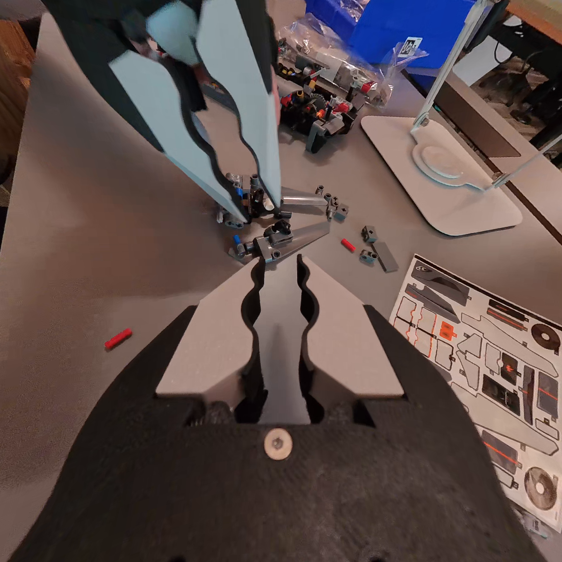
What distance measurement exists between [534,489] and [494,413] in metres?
0.046

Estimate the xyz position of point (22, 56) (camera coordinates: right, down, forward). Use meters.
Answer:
(-0.523, -0.453, 0.477)

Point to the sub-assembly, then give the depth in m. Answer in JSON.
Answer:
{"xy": [254, 197], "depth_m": 0.218}

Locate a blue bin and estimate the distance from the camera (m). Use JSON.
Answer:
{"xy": [395, 27], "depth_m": 0.414}

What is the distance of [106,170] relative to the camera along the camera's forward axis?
21.5 cm

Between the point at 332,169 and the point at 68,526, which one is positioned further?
the point at 332,169

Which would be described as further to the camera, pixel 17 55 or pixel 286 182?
pixel 17 55

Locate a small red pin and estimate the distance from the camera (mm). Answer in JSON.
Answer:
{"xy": [348, 244], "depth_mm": 230}

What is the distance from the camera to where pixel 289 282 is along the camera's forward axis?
0.663ft

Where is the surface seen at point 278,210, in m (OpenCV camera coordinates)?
(-0.002, -0.068, 0.225)

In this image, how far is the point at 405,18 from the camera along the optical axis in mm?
407

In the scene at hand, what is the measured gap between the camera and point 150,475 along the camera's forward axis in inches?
1.76

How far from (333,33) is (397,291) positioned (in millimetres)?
486

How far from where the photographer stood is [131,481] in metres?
0.044

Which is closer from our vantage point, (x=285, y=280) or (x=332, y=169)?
(x=285, y=280)

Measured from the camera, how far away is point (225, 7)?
0.349ft

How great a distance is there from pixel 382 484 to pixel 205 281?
167 mm

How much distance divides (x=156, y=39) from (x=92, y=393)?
0.651ft

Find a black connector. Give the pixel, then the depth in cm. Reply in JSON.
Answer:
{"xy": [283, 226], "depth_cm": 20.5}

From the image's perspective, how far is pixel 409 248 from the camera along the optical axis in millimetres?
251

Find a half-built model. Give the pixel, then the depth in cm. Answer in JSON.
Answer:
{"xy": [319, 115], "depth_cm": 28.8}

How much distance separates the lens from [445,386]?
65 millimetres

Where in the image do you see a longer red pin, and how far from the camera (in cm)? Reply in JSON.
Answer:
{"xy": [118, 338], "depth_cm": 15.1}
